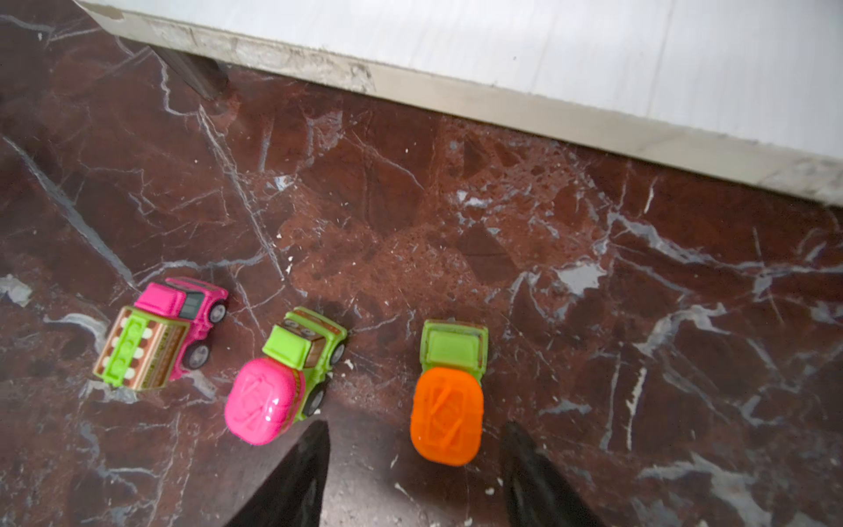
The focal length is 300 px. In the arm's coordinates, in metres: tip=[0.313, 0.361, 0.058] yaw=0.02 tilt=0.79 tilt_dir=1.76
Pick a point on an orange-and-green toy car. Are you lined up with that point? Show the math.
Orange-and-green toy car: at (449, 392)
Spot straight below the gripper: (411, 428)
Error right in the picture ≈ 0.013 m
Error up in the picture ≈ 0.012 m
Picture right, in the arm's axes = (cos(yaw), sin(yaw)) = (cos(0.02), sin(0.02)) = (1.000, 0.020)
Picture up, in the arm's axes = (-sin(yaw), cos(yaw)) = (-0.020, 1.000)
Move = error right * picture right + error up * picture up = 0.013 * (1.000, 0.020) + 0.012 * (-0.020, 1.000) = (0.013, 0.012) m
Goal = tip + move = (0.313, 0.361) + (0.013, 0.012) = (0.326, 0.373) m
Distance to move = sqrt(0.013^2 + 0.012^2) = 0.018 m
Lined up (within 0.02 m)? 0.018 < 0.02, so yes
